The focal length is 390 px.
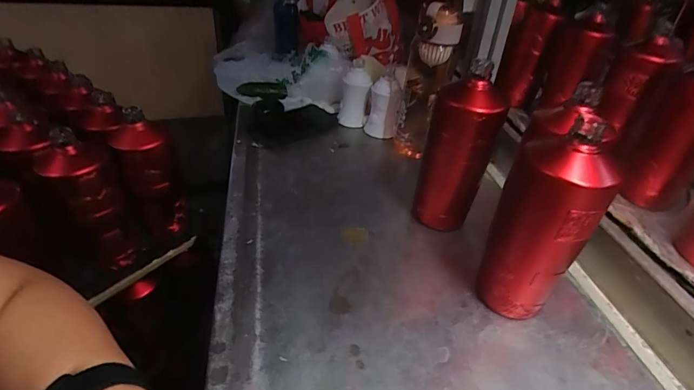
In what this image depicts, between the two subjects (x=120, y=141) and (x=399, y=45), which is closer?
(x=120, y=141)

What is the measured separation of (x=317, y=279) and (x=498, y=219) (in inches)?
8.49

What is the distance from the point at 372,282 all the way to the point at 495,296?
0.442 feet

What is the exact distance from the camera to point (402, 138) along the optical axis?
758 mm

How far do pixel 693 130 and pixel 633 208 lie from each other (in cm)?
12.5

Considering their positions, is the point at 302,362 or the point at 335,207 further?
the point at 335,207

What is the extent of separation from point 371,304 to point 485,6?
0.495 m

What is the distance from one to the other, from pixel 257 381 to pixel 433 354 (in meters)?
0.169

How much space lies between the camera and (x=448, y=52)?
2.182 ft

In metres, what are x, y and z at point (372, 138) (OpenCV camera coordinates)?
(0.051, -0.112, 0.771)

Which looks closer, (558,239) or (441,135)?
(558,239)

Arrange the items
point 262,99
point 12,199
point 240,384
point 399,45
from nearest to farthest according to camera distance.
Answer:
point 240,384, point 12,199, point 262,99, point 399,45

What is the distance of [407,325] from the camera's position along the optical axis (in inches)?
15.98

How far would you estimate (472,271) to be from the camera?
0.465 meters

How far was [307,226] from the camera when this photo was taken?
53.4cm

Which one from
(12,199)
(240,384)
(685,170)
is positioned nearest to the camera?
(240,384)

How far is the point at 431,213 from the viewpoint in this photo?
1.780 feet

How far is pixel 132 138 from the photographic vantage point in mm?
554

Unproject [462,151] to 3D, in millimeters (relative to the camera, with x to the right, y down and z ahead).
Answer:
(138, -52, 466)

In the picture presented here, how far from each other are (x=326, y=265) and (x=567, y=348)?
27.4cm

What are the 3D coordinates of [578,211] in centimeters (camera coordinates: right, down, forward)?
(19.9, 1.4, 33.6)

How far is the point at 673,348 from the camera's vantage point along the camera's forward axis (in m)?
0.425

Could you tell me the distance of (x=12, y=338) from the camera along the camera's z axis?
25.4 centimetres
